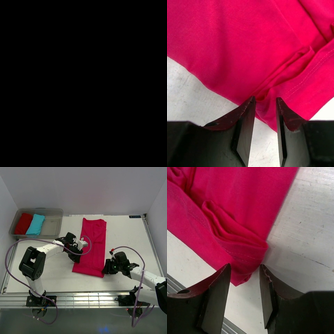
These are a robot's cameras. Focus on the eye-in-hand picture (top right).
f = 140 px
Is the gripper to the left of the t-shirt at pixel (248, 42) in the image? no
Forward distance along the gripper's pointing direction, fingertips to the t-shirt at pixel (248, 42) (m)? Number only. 0.04
